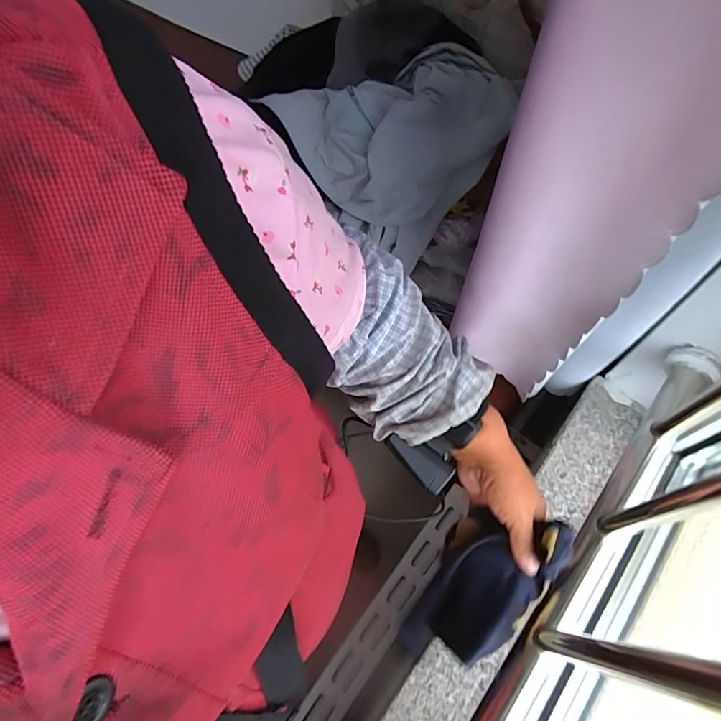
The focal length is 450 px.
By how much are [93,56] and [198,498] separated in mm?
169

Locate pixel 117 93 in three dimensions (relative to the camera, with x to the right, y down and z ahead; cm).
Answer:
(-7.9, -8.7, 14.7)

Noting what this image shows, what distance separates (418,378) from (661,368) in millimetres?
375

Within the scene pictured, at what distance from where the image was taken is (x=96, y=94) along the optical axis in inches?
5.62

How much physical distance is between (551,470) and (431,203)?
1.466 ft

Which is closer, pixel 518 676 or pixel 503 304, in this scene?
pixel 518 676

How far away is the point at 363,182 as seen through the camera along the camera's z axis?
0.768m

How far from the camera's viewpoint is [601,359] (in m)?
0.589

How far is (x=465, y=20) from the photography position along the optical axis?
2.650 ft

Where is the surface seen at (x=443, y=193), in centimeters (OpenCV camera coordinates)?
(13.4, -26.9, 72.8)

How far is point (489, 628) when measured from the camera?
1.320ft

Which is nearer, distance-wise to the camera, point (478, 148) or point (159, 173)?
point (159, 173)

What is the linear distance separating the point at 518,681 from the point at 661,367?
0.396 m

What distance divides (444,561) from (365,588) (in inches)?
28.53

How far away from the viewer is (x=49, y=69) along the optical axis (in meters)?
0.136

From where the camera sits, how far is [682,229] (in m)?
0.365

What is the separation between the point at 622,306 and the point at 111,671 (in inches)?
21.03

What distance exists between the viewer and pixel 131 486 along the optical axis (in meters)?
0.175

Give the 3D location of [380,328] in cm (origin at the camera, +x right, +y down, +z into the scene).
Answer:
(1.6, -2.5, 36.0)

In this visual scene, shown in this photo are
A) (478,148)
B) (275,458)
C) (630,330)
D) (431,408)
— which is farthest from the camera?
(478,148)

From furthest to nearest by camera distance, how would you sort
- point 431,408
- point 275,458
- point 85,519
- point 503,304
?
1. point 503,304
2. point 431,408
3. point 275,458
4. point 85,519

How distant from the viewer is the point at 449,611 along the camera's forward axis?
43.2cm

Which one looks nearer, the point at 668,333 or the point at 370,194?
the point at 668,333
